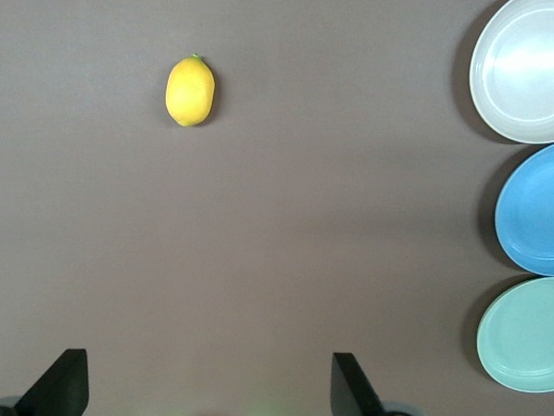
how wide is the lemon, more than 5 in? Format: JSON
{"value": false}
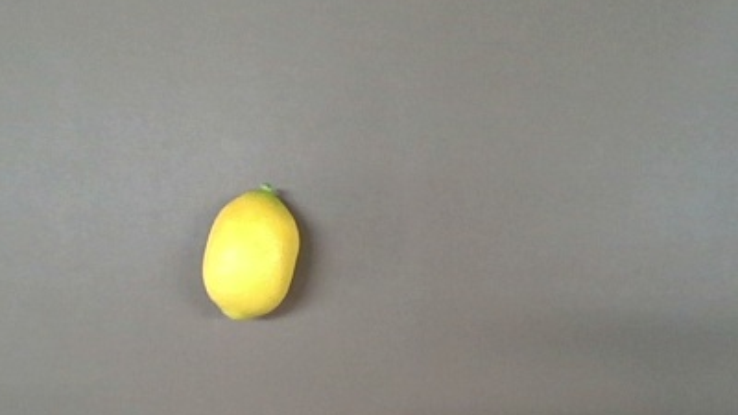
how wide is the yellow lemon, more than 5 in? Format: JSON
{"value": false}
